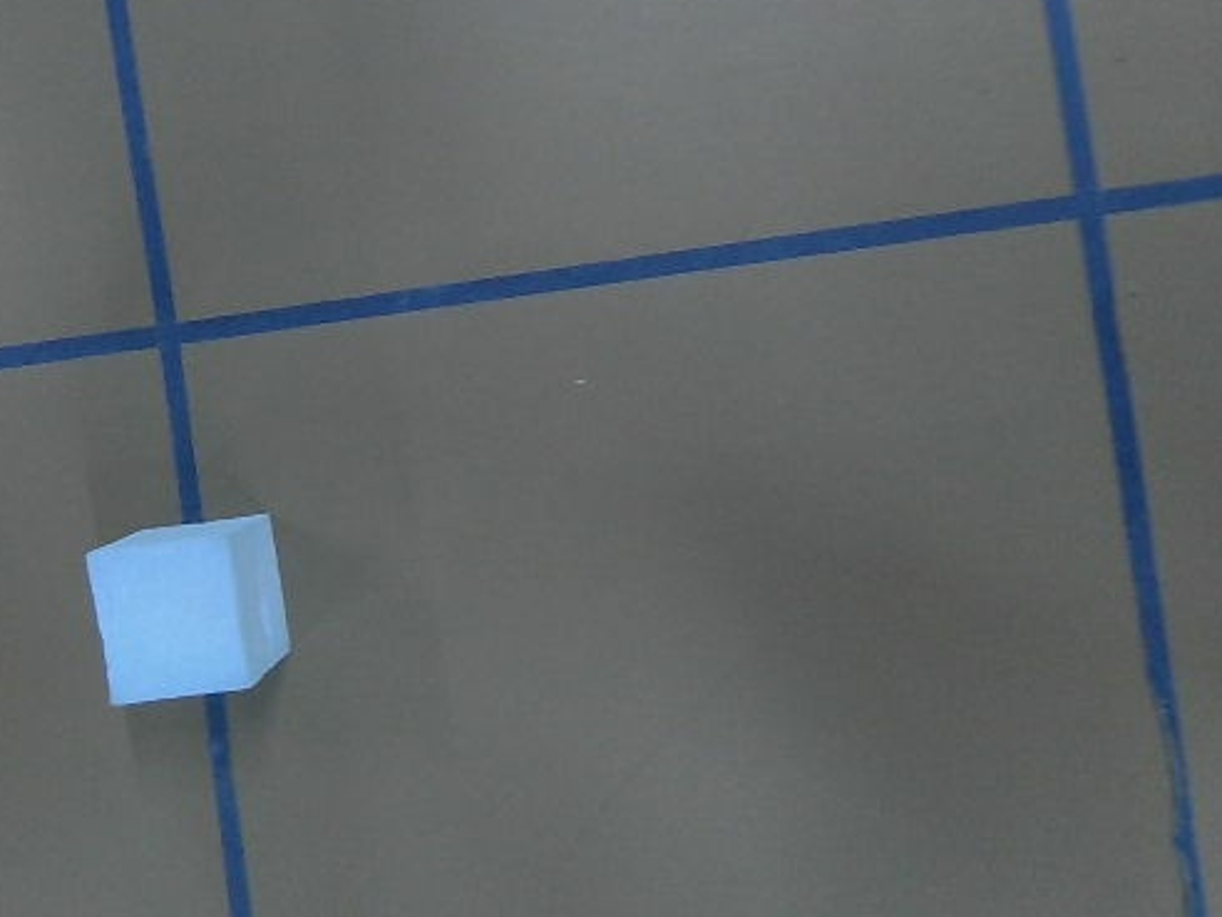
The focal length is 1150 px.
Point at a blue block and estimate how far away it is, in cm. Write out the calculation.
Location: (192, 620)
Edges: (101, 624), (280, 596)
Size in pixels = √((280 - 101)² + (624 - 596)²) = 181 px
Real size ≈ 7.6 cm
Depth = focal length · real size / size in pixels = 1150 · 7.6 / 181 = 48.3 cm
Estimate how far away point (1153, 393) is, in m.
0.461
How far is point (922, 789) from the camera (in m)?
0.472
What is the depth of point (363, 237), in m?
0.503
